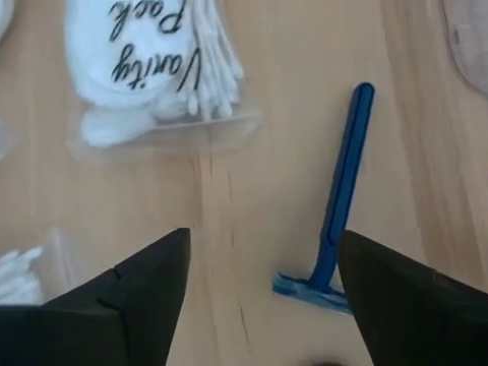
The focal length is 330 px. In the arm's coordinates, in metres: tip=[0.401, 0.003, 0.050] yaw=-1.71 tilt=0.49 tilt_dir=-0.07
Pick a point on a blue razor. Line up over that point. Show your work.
Blue razor: at (336, 208)
Where the gripper would land: (264, 236)
Offset right in the picture ≈ 0.035 m
Offset up in the picture ≈ 0.013 m
Picture right, in the arm's axes = (cos(yaw), sin(yaw)) = (cos(-1.71), sin(-1.71)) = (-0.139, -0.990)
Picture up, in the arm's axes = (-sin(yaw), cos(yaw)) = (0.990, -0.139)
Move = offset right · picture right + offset up · picture up = 0.035 · (-0.139, -0.990) + 0.013 · (0.990, -0.139) = (0.008, -0.036) m
Target = tip + move = (0.401, 0.003) + (0.008, -0.036) = (0.409, -0.033) m
Length of the move = √(0.008² + (-0.036)²) = 0.037 m
Lined up to begin with (within 0.02 m)? 0.037 ≥ 0.02, so no
